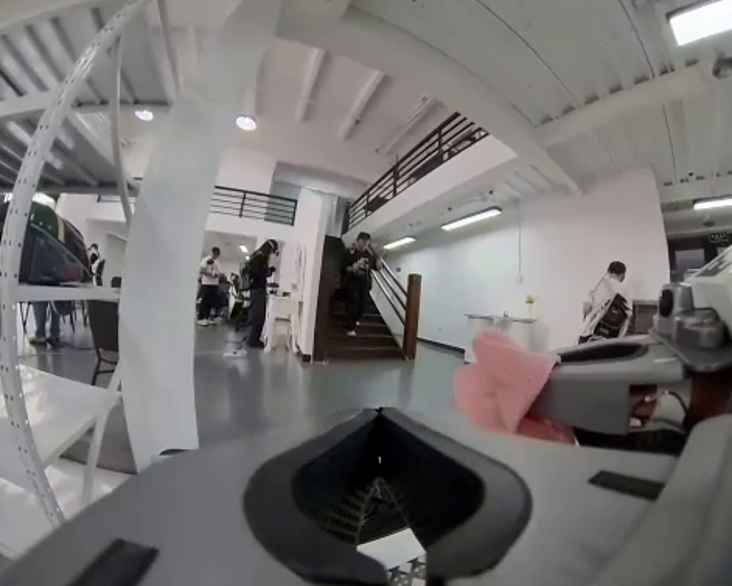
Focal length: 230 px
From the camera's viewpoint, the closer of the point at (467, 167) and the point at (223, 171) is the point at (467, 167).
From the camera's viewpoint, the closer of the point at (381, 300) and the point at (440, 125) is the point at (440, 125).
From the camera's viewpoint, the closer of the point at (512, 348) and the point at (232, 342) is the point at (512, 348).
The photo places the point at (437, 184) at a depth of 3.07 meters.
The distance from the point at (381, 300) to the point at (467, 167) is 2.65 meters.
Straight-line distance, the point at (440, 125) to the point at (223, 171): 5.33 meters.
